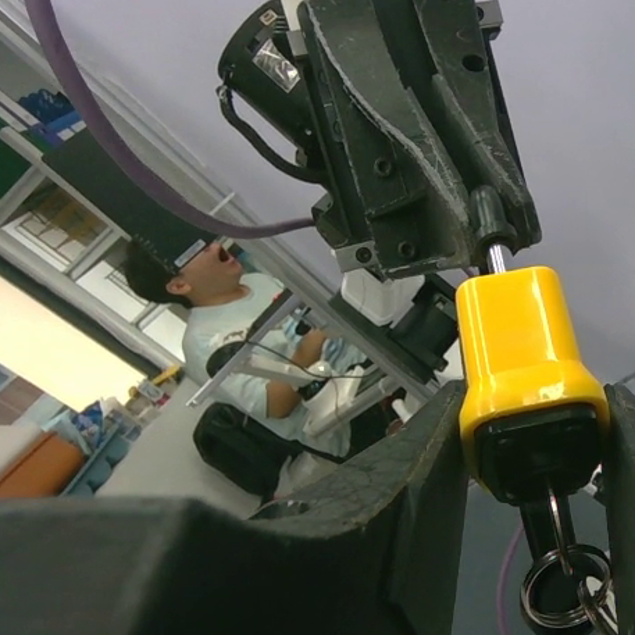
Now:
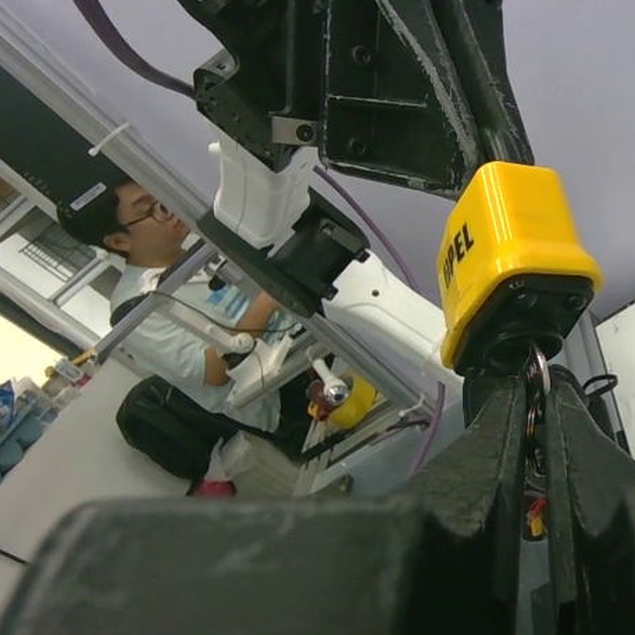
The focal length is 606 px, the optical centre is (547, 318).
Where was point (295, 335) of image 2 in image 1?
[364, 367]
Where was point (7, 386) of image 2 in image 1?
[96, 406]
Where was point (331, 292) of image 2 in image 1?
[442, 364]
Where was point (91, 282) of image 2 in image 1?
[169, 307]
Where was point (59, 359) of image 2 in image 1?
[140, 379]
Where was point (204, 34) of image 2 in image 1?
hidden
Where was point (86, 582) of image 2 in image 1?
on the gripper
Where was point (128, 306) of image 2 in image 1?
[224, 353]
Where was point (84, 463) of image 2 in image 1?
[164, 480]
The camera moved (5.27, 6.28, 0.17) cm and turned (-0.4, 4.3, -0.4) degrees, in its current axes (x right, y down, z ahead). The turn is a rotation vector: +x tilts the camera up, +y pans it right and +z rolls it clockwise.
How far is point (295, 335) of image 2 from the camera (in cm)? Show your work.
Same point in image 1: (364, 367)
Lens distortion: small
Corrected for the turn = (364, 367) rotated by (0.4, -4.3, 0.4) degrees = (313, 362)
Shift in y = 362 - 335 = 27 px
Pixels from centre = 362 - 318 = 44 px
Depth = (focal length * move down - pixels from centre * move ahead) / shift = (606 * 6.28 - 44 * 0.17) / 27 = (3805.68 - 7.48) / 27 = 3798.2 / 27 = 140.7 cm
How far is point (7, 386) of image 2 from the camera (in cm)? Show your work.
Same point in image 1: (96, 406)
Lens distortion: too large to triangulate
Depth: about 210.0 cm
